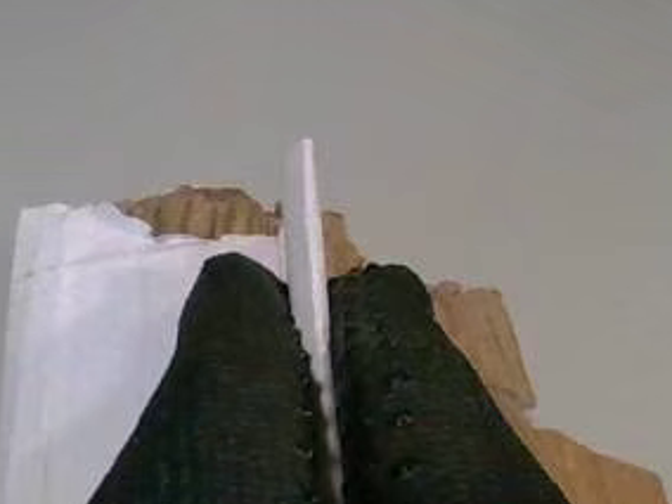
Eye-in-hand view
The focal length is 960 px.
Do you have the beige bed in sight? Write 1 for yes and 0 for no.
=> 0
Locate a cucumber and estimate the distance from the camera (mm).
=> I can't see the cucumber here.
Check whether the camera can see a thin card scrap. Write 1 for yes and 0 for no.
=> 1
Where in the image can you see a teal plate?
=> I can't tell, because I don't see any teal plate.
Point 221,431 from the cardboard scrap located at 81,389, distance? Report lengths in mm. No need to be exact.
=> ~61 mm
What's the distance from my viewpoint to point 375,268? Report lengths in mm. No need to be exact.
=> ~100 mm
